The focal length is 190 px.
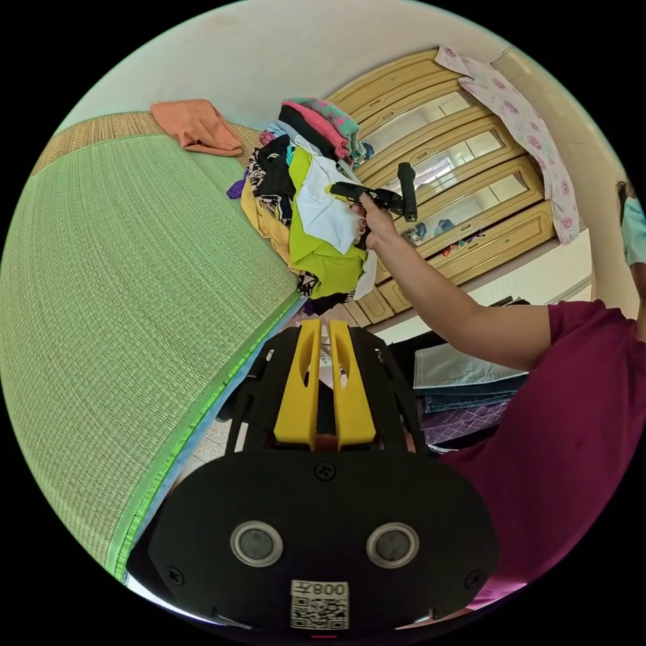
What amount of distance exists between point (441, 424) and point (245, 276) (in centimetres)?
79.9

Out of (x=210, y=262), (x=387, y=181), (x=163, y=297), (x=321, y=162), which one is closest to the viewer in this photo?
(x=163, y=297)

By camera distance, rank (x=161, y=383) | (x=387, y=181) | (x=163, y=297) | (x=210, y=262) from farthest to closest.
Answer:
(x=387, y=181), (x=210, y=262), (x=163, y=297), (x=161, y=383)

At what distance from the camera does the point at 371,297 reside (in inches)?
63.35

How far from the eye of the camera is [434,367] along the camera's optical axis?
0.732m

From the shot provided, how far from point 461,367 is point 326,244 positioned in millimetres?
709

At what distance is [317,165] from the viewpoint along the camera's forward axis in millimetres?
415

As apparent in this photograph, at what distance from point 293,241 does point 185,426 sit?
456 millimetres

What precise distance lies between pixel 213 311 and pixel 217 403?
0.156 m

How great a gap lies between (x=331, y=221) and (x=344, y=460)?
0.467m

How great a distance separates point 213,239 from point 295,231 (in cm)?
21.1

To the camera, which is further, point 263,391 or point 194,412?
point 194,412

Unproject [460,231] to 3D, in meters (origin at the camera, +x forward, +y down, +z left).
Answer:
(1.068, -0.708, -0.989)

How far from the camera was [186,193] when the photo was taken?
0.297m

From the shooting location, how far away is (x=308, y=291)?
0.467 meters

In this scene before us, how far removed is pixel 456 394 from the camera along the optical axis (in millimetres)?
602

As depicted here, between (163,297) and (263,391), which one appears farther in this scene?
(163,297)

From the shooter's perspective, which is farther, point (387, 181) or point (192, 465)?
point (387, 181)

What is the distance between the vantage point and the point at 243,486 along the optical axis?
1.62 inches

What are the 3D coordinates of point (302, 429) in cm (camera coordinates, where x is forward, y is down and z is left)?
(6.3, 3.7, 0.8)

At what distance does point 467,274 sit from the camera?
127.0 centimetres

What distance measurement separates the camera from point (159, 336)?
214 mm

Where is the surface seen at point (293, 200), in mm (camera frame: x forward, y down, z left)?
(420, -331, 82)
